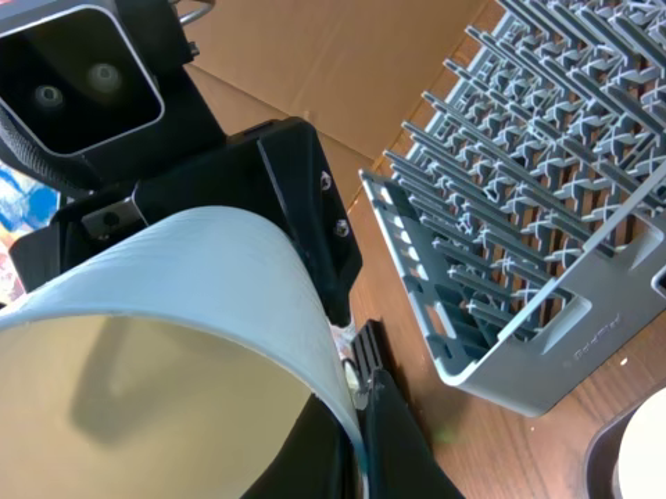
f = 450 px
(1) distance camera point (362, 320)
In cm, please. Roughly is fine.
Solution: around 77 cm
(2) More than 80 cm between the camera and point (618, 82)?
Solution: no
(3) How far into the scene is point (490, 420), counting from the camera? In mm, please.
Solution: around 456 mm
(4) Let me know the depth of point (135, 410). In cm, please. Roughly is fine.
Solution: around 12 cm
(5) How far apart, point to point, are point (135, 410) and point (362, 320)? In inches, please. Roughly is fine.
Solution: around 26 in
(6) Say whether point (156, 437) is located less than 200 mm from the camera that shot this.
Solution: yes
